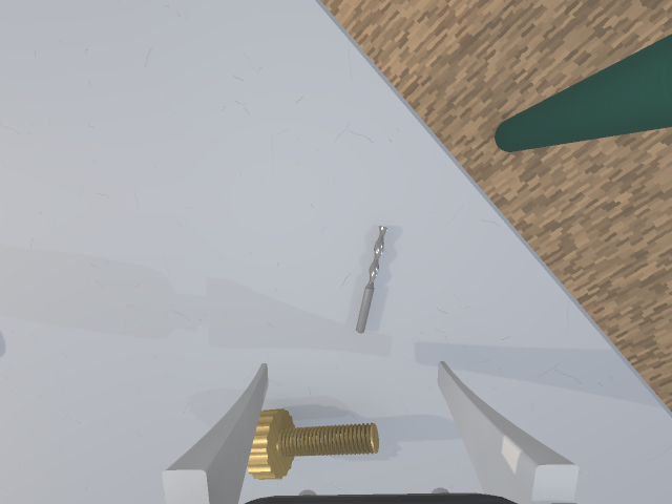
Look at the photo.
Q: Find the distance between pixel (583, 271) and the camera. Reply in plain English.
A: The depth is 36.1 in.
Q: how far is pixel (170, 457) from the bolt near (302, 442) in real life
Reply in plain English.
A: ~5.6 in
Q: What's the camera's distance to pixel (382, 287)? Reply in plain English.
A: Roughly 7.1 in.
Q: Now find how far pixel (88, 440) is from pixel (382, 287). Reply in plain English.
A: I get 11.8 in.
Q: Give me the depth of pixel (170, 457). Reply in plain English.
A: 10.2 in.
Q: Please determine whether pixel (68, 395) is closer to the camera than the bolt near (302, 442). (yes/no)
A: no
